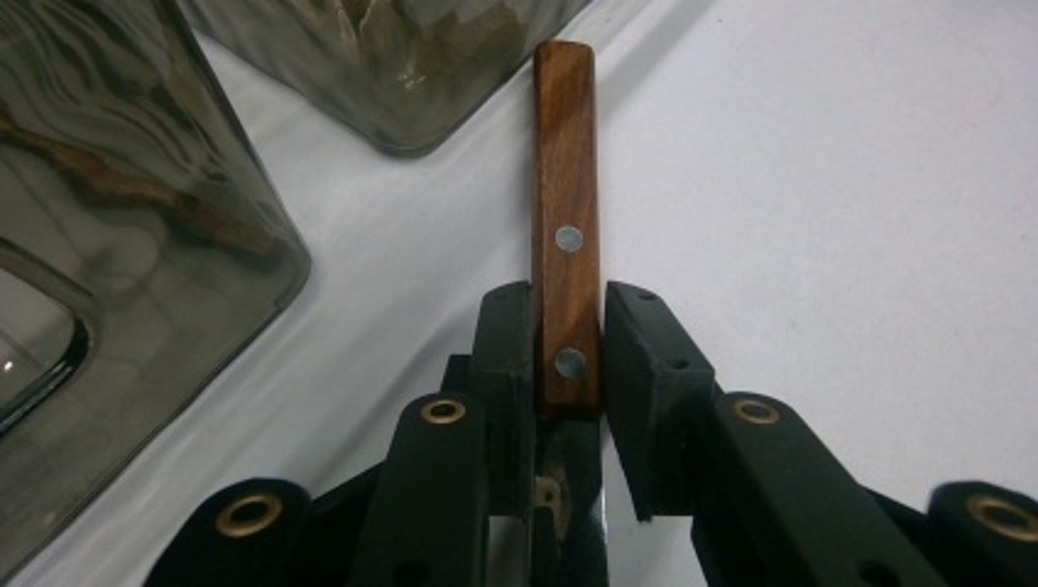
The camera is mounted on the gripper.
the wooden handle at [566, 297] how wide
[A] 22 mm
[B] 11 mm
[B]
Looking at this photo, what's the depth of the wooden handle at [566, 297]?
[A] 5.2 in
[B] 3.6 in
[B]
